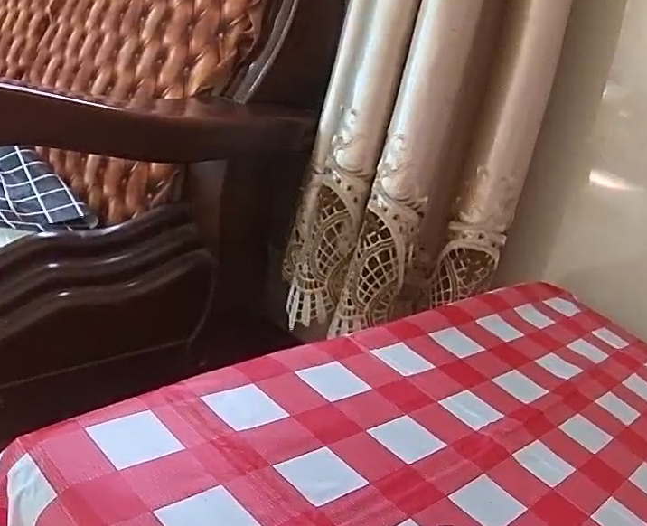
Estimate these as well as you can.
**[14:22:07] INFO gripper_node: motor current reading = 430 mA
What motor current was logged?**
430 mA

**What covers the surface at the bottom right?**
It is a red and white checkered tablecloth.

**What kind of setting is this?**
Inside a furnished room

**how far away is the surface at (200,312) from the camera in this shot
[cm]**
74.6

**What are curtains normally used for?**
They are used to cover a window or doorway, blocking light and giving privacy.

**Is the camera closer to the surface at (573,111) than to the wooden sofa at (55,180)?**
yep

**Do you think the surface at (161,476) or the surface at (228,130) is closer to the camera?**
surface at (161,476)

